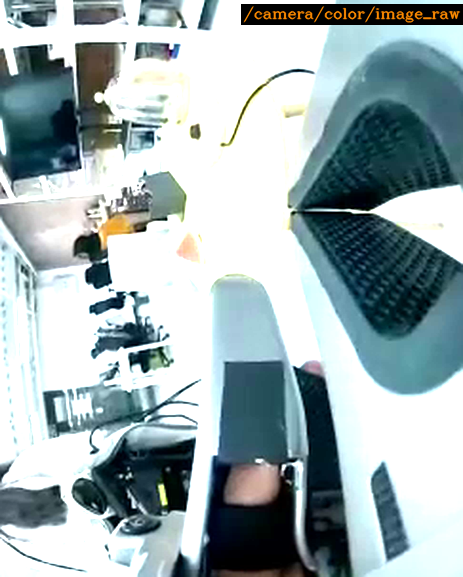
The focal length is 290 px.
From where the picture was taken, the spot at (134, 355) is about 451.4 cm away.
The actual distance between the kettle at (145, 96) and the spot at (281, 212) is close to 42.2 cm.
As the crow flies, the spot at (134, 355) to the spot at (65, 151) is 342.0 cm.
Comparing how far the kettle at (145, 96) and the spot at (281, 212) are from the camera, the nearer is the spot at (281, 212).
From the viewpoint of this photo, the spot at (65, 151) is 190.7 cm away.
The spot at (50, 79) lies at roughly 116.2 cm from the camera.
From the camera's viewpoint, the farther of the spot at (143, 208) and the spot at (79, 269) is the spot at (79, 269).
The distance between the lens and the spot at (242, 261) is 55.0 cm.
